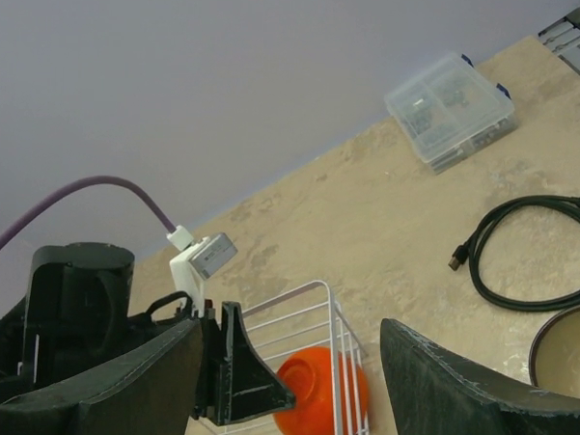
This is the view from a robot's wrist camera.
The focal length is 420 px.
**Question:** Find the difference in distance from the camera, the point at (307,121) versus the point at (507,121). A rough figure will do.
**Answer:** 222 millimetres

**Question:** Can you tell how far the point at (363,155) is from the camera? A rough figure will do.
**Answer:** 732 millimetres

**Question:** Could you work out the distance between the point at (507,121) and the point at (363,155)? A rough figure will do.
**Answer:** 242 millimetres

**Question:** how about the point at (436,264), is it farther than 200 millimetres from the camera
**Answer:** yes

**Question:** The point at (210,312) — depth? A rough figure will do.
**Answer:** 359 millimetres

